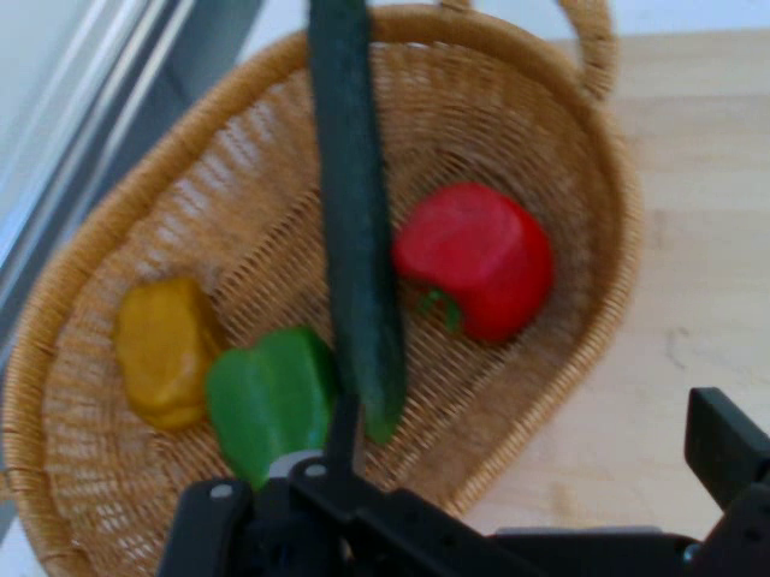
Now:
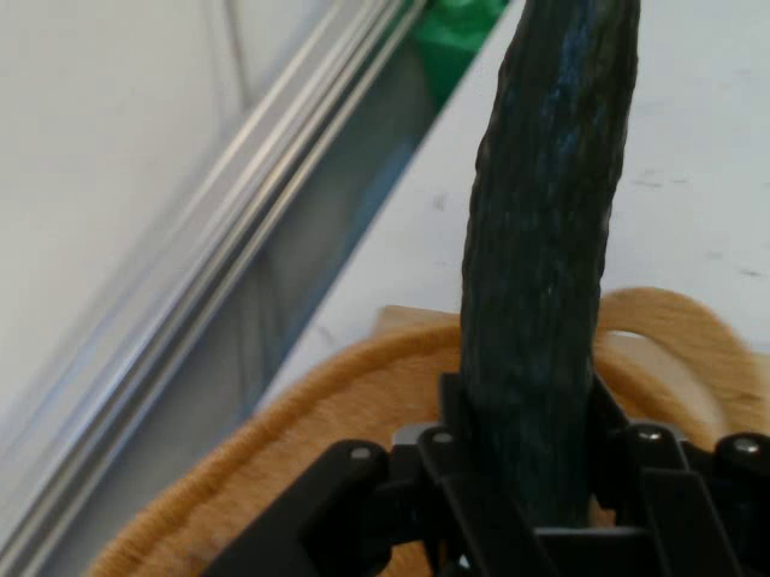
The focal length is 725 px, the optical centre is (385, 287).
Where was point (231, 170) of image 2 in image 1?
out of view
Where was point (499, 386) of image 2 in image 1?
moved
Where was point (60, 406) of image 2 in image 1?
out of view
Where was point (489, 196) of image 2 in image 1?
moved
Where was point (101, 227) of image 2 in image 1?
[15, 36]
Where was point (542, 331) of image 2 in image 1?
moved
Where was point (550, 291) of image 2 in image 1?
moved
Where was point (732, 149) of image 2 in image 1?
out of view
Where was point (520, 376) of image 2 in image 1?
moved
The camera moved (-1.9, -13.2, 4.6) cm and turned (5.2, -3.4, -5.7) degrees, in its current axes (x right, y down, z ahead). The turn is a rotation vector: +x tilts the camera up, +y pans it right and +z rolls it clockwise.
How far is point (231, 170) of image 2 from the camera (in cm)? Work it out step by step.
Same point in image 1: out of view, so can't triangulate
Depth by eye: about 63.2 cm
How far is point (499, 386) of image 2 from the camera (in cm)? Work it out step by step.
Same point in image 1: it moved, so can't triangulate
Depth by eye: about 15.7 cm
